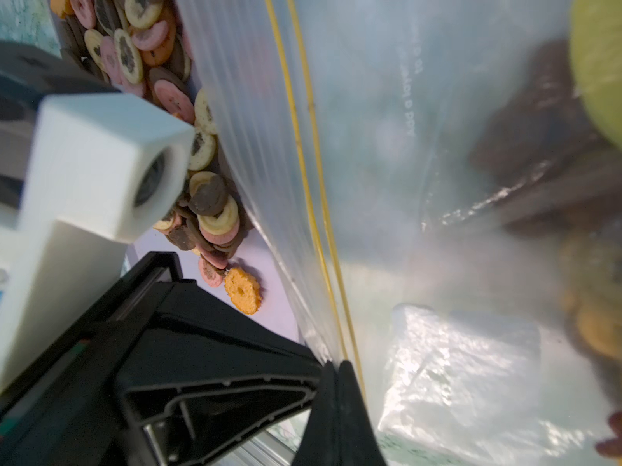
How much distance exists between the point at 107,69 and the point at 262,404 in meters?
0.273

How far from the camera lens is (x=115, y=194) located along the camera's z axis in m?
0.068

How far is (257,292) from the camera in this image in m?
0.214

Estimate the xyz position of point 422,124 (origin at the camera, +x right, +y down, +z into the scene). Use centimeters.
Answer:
(5.1, -4.6, 11.5)

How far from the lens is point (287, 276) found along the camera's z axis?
19.4 centimetres

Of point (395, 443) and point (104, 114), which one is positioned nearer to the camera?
point (104, 114)

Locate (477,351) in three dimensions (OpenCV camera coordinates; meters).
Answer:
(0.088, 0.058, 0.132)

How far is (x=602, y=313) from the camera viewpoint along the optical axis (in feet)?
0.322

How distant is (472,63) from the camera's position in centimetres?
9.9

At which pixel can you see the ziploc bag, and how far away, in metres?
(378, 193), 0.137 metres

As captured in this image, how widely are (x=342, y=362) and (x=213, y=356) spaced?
0.049m

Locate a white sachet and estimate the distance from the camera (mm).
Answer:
(459, 363), 140 mm

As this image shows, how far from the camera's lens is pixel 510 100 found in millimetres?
95

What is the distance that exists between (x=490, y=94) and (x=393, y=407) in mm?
181

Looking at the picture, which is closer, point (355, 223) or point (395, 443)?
point (355, 223)

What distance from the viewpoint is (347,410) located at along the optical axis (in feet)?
0.232

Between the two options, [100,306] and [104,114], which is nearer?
[104,114]

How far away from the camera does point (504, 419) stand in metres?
0.135

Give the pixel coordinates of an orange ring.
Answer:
(242, 290)

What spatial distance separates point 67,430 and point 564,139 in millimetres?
179
